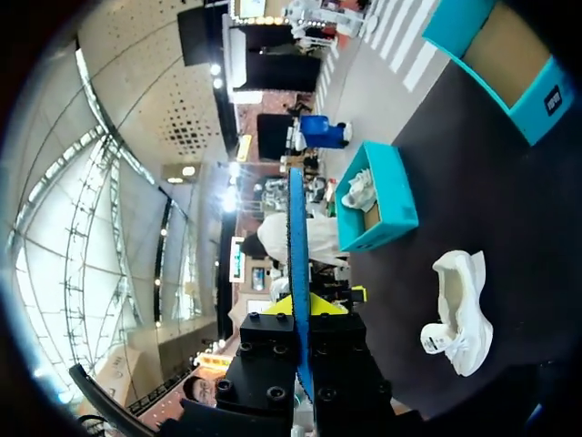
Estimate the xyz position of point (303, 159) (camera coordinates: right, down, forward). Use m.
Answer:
(-0.018, -1.913, 5.500)

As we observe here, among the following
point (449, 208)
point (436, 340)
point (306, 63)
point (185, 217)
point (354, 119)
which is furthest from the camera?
point (185, 217)

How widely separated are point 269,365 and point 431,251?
53.0 cm

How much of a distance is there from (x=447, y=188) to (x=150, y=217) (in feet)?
20.930

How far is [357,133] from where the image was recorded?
2721 millimetres

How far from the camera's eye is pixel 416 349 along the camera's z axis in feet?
1.402

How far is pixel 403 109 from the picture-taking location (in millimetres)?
1541

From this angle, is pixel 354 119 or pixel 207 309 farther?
pixel 207 309

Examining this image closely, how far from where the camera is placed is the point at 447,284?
30.0 centimetres

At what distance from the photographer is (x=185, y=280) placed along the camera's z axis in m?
5.610

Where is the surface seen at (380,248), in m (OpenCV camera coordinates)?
(0.312, 0.098, 0.733)

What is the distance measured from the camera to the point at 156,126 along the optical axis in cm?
479.0

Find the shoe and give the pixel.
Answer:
[460,313]

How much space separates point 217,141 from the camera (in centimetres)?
611.4

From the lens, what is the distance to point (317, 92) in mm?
5410

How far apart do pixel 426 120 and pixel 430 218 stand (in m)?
0.295

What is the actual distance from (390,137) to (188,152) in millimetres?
6936

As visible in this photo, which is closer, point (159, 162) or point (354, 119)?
point (354, 119)
